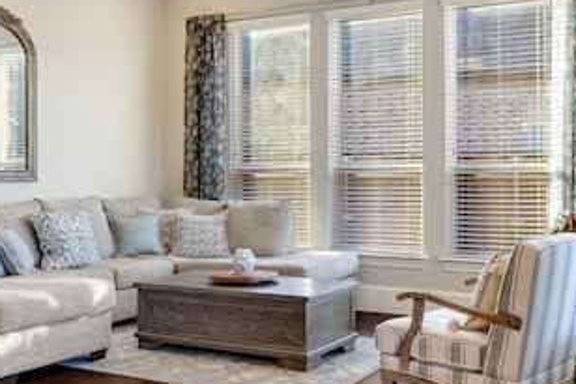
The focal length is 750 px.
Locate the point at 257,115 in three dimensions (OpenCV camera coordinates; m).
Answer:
(-0.29, -0.72, 7.11)

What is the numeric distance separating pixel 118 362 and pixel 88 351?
0.20 m

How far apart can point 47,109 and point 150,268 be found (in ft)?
5.62

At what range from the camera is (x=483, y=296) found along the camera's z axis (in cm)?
335

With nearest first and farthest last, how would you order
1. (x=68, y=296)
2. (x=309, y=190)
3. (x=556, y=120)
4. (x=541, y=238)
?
(x=541, y=238), (x=68, y=296), (x=556, y=120), (x=309, y=190)

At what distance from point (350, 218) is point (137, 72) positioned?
2.54m

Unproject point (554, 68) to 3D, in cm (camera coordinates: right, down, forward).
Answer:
(200, -93, 563)

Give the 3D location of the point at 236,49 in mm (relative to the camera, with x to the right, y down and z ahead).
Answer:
(-489, -1356, 7209)

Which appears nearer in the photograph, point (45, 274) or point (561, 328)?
point (561, 328)

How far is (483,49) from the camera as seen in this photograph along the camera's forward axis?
5964mm

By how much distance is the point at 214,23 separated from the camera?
23.5 ft

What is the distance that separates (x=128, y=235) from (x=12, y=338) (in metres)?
2.20

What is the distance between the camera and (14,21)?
19.8 feet

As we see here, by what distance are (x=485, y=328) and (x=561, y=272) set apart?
42 centimetres

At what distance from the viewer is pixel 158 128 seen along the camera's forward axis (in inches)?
299

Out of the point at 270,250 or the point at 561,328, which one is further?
the point at 270,250

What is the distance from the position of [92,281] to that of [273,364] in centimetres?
124

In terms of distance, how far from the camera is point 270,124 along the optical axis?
7.03m

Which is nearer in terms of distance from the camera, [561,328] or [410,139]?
[561,328]

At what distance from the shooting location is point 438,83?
6110mm

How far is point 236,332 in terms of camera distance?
4.68 m

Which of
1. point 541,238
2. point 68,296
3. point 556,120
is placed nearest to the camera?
point 541,238

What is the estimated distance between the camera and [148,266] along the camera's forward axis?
5.84 m
